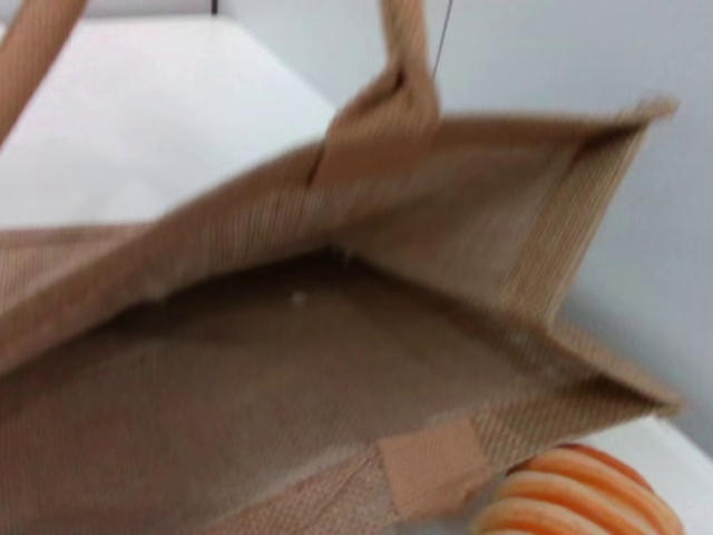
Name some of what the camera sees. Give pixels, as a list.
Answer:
- open bag [335, 369]

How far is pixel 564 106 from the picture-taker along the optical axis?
0.421 metres
